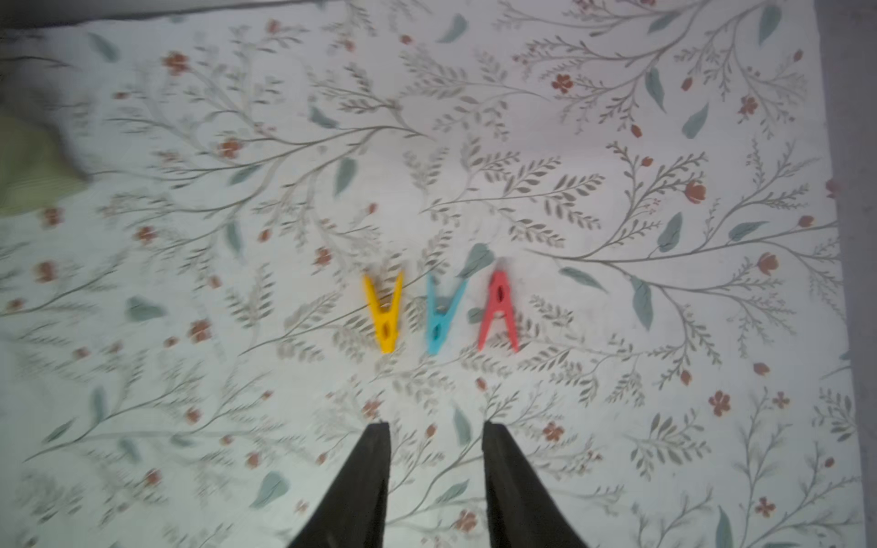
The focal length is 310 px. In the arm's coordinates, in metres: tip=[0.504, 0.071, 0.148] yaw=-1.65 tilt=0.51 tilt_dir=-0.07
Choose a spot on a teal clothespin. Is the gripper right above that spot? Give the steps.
Teal clothespin: at (436, 318)
Spot straight below the gripper: (437, 352)
Gap right in the picture ≈ 0.000 m
Gap up in the picture ≈ 0.023 m
Picture right, in the arm's axes = (cos(yaw), sin(yaw)) = (cos(-1.65), sin(-1.65)) = (-0.079, -0.997)
Picture up, in the arm's axes = (-sin(yaw), cos(yaw)) = (0.997, -0.079)
Move = gap right × picture right + gap up × picture up = 0.000 × (-0.079, -0.997) + 0.023 × (0.997, -0.079) = (0.023, -0.002) m
Target = tip + move = (0.504, 0.071) + (0.023, -0.002) = (0.527, 0.069) m
Length of the move = √(0.023² + (-0.002)²) = 0.023 m
Lined up (within 0.02 m)? 0.023 ≥ 0.02, so no
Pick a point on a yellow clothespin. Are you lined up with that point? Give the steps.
Yellow clothespin: at (385, 318)
Spot straight below the gripper: (437, 352)
Gap right in the picture ≈ -0.038 m
Gap up in the picture ≈ 0.023 m
Picture right, in the arm's axes = (cos(yaw), sin(yaw)) = (cos(-1.65), sin(-1.65)) = (-0.079, -0.997)
Picture up, in the arm's axes = (-sin(yaw), cos(yaw)) = (0.997, -0.079)
Move = gap right × picture right + gap up × picture up = -0.038 × (-0.079, -0.997) + 0.023 × (0.997, -0.079) = (0.026, 0.036) m
Target = tip + move = (0.504, 0.071) + (0.026, 0.036) = (0.530, 0.107) m
Length of the move = √(0.026² + 0.036²) = 0.044 m
Lined up (within 0.02 m)? 0.044 ≥ 0.02, so no
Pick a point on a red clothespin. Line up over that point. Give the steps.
Red clothespin: at (500, 290)
Spot straight below the gripper: (437, 352)
Gap right in the picture ≈ 0.047 m
Gap up in the picture ≈ 0.043 m
Picture right, in the arm's axes = (cos(yaw), sin(yaw)) = (cos(-1.65), sin(-1.65)) = (-0.079, -0.997)
Picture up, in the arm's axes = (-sin(yaw), cos(yaw)) = (0.997, -0.079)
Move = gap right × picture right + gap up × picture up = 0.047 × (-0.079, -0.997) + 0.043 × (0.997, -0.079) = (0.039, -0.050) m
Target = tip + move = (0.504, 0.071) + (0.039, -0.050) = (0.543, 0.021) m
Length of the move = √(0.039² + (-0.050)²) = 0.063 m
Lined up to begin with (within 0.02 m)? 0.063 ≥ 0.02, so no
